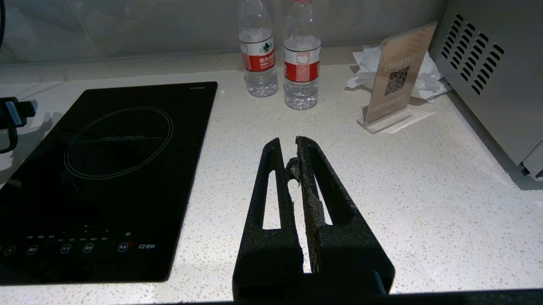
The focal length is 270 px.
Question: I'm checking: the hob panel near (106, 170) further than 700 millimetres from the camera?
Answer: nope

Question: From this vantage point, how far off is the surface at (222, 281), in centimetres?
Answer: approximately 31.8 centimetres

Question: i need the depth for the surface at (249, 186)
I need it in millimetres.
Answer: approximately 408 millimetres

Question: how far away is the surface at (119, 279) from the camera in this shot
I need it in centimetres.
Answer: approximately 32.3 centimetres

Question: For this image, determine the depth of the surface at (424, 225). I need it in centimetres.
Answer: approximately 35.0 centimetres

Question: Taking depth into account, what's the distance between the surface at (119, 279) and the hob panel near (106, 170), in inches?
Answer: approximately 7.7 inches

